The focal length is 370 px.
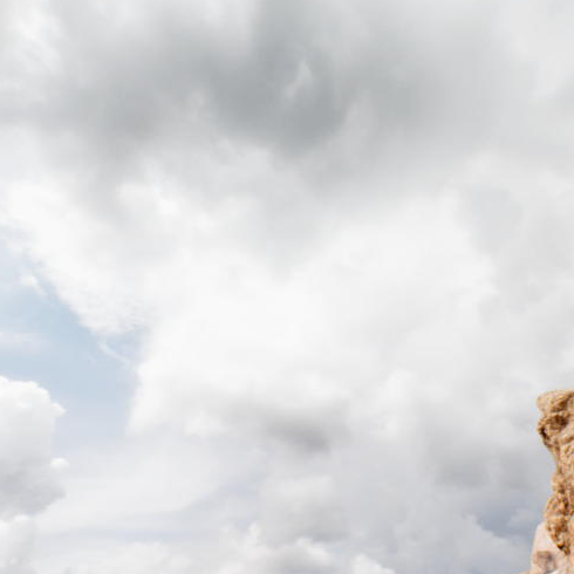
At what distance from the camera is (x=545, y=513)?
1238 inches

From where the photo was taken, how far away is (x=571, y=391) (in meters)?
37.8

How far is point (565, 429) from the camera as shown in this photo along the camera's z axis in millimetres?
35671

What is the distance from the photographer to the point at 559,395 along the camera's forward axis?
126 feet

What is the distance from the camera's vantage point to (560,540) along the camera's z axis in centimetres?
2904

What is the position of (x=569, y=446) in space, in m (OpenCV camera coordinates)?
(26.98, 15.30, 31.56)

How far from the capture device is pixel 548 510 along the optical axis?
31.3m

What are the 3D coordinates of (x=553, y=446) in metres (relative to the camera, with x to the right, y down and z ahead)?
(29.42, 17.69, 36.69)

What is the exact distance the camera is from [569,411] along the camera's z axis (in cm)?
3663

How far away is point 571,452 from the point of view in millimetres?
31093

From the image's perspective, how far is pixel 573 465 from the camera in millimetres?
30080
